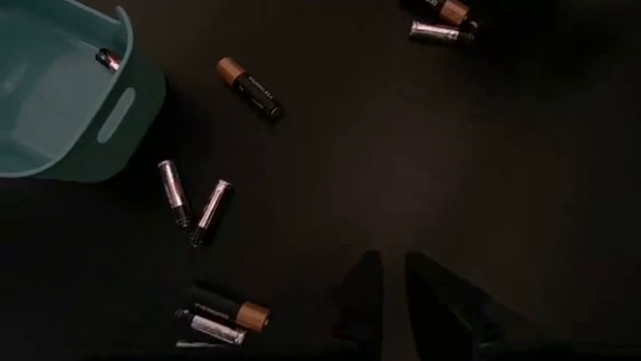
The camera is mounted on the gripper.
Q: in the end effector's frame, how should the end effector translate to align with the teal tray located at (125, 136)? Round it. Answer: It needs 15 centimeters left and 2 centimeters up.
What depth does the camera see the teal tray located at (125, 136) at? Round it. Answer: Its depth is about 21 centimeters.
